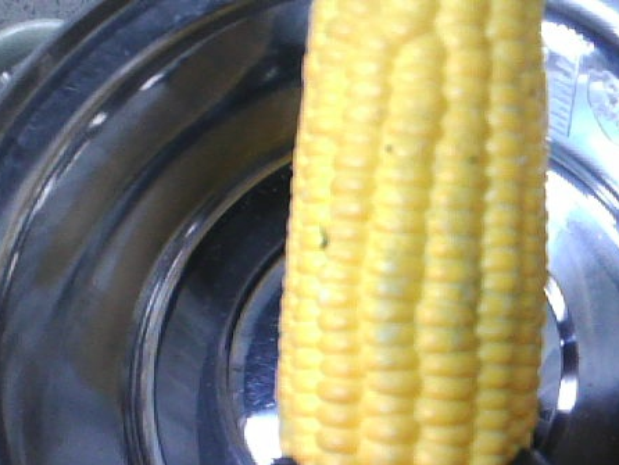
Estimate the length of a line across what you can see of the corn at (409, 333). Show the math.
True span ≈ 4.2 cm
Edges: (282, 333), (539, 333)
Span in pixels = 539 - 282 = 257 px
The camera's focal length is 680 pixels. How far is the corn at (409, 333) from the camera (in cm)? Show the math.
Distance from the camera = focal length × true span / span in pixels = 680 × 4.2 / 257 = 11.1 cm
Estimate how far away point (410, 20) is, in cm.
10.6
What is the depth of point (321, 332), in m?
0.107
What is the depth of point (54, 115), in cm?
20.0
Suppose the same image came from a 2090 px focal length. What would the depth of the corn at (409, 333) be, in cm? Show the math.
Distance from the camera = focal length × true span / span in pixels = 2090 × 4.2 / 257 = 34.2 cm
